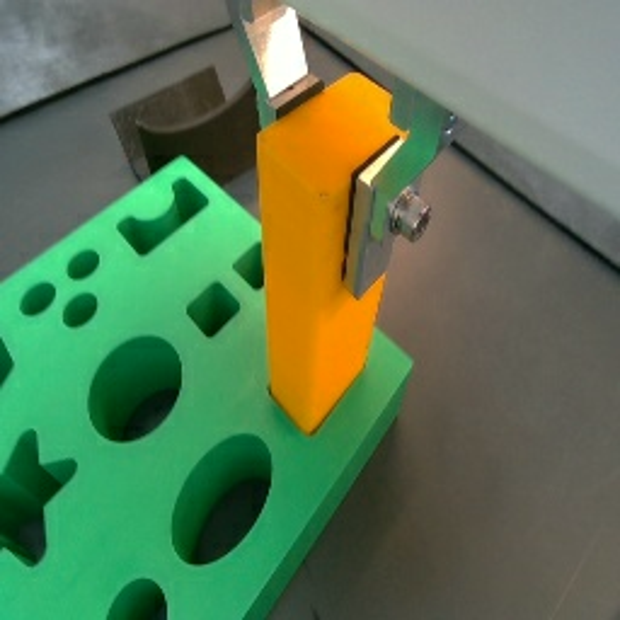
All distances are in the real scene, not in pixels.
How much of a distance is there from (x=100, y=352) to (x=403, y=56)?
0.21 metres

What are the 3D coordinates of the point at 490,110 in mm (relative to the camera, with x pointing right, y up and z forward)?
(35, 28, 70)

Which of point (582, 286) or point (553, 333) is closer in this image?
point (553, 333)

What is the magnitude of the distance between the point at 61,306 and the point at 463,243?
0.32 metres

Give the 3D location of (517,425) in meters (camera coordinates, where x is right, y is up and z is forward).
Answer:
(0.147, -0.058, 0.258)

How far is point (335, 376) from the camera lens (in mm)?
189

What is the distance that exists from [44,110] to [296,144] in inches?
18.53

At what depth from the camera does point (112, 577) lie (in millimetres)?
170

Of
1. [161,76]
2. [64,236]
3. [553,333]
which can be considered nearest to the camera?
[553,333]

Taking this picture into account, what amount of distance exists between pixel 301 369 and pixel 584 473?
20.4cm

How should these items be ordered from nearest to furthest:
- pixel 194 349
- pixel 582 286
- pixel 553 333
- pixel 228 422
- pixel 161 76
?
1. pixel 228 422
2. pixel 194 349
3. pixel 553 333
4. pixel 582 286
5. pixel 161 76

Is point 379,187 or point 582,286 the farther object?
point 582,286

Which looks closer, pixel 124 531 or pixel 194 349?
pixel 124 531

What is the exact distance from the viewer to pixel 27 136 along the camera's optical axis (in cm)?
42.3

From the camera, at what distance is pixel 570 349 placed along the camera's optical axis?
0.29 meters

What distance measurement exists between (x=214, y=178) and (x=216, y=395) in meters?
0.21

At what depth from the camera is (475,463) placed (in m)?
0.24

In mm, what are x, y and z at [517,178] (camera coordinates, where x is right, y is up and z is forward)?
(212, 100, 373)

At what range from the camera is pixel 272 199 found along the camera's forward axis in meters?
0.13

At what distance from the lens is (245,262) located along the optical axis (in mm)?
271

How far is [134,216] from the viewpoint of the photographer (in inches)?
11.16

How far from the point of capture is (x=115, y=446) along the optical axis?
19.9 cm

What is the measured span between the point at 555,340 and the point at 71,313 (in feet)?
1.15
